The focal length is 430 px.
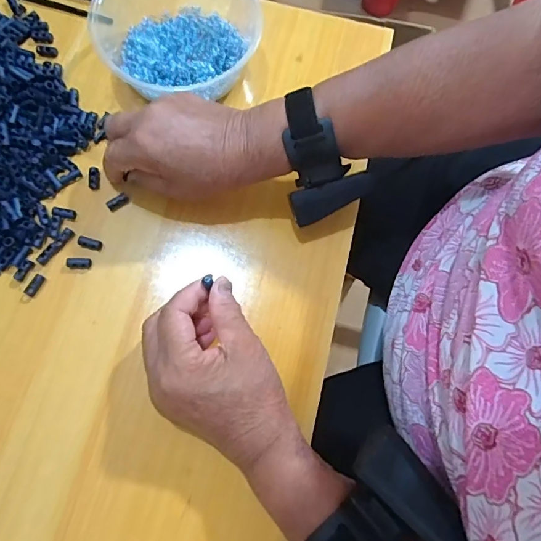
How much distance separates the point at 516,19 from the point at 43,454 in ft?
1.42

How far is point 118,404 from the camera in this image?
13.21 inches

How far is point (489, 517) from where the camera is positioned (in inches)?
8.52

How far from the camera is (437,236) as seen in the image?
349mm

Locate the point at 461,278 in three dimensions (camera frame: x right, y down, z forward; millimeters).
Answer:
(123, 5, 282)

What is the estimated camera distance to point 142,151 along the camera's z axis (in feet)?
0.98

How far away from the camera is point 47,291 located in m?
0.35

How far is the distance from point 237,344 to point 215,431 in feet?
0.19

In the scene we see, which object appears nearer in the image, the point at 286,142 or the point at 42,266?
the point at 286,142

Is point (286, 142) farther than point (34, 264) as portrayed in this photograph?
No

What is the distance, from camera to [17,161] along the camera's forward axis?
0.36m

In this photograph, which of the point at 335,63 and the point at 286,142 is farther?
the point at 335,63

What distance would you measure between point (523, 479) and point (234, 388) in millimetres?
160

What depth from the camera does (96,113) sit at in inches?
15.26

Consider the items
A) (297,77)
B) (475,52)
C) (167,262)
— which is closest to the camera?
(475,52)

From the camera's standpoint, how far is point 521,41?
0.25 m

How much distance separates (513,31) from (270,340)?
263 millimetres

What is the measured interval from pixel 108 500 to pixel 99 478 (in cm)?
1.6

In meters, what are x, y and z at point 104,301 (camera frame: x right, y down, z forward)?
(-0.135, 0.025, 0.354)

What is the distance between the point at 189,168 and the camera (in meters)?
0.31

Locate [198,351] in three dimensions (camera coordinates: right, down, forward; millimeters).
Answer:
(-47, 53, 289)

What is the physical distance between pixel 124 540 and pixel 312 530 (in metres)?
0.14

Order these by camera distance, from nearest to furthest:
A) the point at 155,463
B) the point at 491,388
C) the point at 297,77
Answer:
1. the point at 491,388
2. the point at 155,463
3. the point at 297,77
